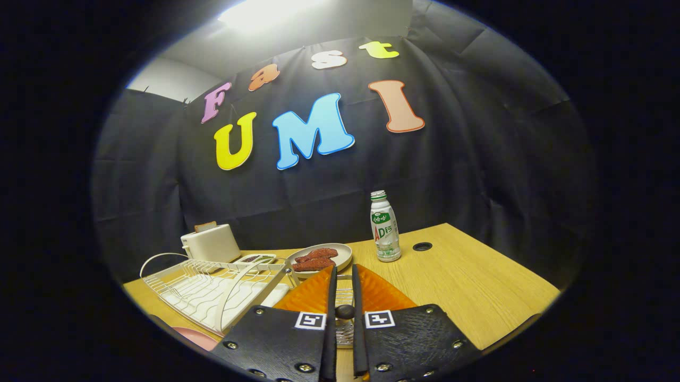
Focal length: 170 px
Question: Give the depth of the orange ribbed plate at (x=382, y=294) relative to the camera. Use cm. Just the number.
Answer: 9.1

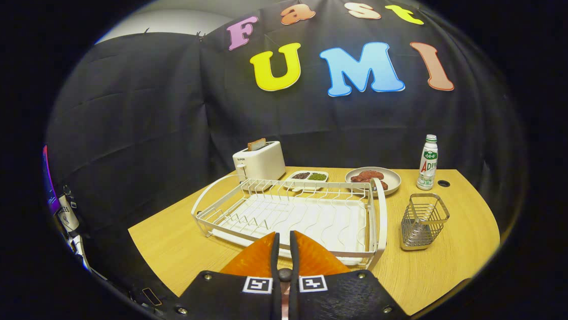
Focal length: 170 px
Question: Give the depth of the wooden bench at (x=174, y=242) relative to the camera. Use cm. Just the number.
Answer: 32.4

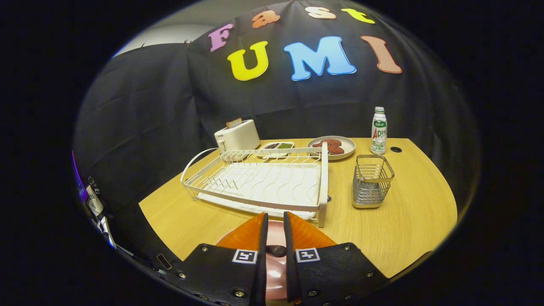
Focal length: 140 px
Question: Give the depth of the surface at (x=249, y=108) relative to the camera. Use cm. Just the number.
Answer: 81.5

